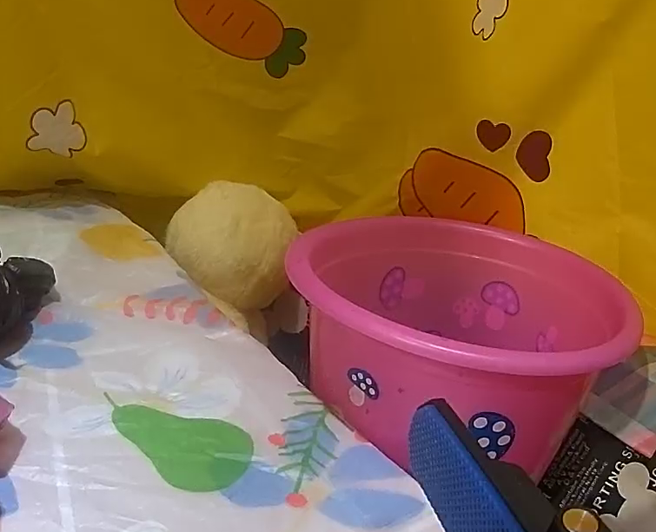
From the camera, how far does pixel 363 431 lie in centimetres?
30.2

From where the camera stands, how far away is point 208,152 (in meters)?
0.63

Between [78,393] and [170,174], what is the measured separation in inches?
14.02

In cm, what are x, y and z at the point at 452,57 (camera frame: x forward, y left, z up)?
(55.0, -14.6, 22.3)

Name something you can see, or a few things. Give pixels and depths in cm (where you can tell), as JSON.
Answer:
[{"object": "pink basin", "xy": [458, 338]}, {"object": "cream ball", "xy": [232, 243], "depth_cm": 52.9}]

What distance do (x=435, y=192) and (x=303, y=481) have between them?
1.348 feet

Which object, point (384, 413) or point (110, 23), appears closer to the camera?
point (384, 413)

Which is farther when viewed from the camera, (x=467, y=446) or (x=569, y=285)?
(x=569, y=285)

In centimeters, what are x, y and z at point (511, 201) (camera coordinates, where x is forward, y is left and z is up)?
(56.3, -20.4, 6.8)

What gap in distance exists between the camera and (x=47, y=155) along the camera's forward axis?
1.586ft

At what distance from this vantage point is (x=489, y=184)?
570mm

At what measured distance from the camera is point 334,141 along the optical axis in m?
0.69

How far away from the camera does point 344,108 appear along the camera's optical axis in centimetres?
67.8

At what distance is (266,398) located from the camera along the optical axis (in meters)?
0.32

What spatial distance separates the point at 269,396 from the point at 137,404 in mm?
80

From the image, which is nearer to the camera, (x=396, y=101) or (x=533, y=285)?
(x=533, y=285)

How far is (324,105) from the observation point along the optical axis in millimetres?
677

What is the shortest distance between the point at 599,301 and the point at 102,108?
0.50 m
